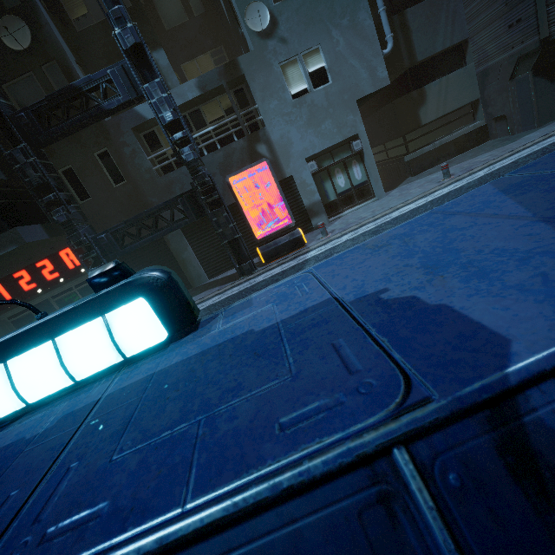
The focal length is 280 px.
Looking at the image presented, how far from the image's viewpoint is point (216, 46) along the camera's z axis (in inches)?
538

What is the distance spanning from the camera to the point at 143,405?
3.53 ft

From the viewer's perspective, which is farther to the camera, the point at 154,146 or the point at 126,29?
the point at 154,146

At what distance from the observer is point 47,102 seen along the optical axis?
828 centimetres

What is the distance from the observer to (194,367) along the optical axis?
3.87 ft

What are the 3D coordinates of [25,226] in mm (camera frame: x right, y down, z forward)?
(-7638, -1538, 8414)

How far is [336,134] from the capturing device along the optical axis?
1121 cm

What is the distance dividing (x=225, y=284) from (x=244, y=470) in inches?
392

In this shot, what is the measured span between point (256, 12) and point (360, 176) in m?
6.97

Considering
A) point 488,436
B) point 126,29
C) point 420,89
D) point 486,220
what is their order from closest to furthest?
point 488,436 < point 486,220 < point 126,29 < point 420,89

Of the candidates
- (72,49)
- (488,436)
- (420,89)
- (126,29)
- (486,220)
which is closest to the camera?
(488,436)

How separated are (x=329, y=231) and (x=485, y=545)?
35.4 feet

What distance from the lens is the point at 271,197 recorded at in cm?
1166

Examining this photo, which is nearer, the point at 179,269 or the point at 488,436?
the point at 488,436

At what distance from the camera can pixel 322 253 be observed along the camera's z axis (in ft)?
28.9

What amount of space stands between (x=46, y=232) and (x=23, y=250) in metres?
0.95

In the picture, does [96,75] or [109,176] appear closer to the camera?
[96,75]

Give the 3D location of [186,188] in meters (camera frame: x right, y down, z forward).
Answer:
(-3.62, -3.55, 11.09)

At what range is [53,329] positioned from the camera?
1444 mm

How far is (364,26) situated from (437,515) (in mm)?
14135

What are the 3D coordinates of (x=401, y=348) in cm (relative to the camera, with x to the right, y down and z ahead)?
(34, 19, 76)

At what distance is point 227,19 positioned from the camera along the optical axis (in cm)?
1186

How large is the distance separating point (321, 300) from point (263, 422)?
2.03 feet
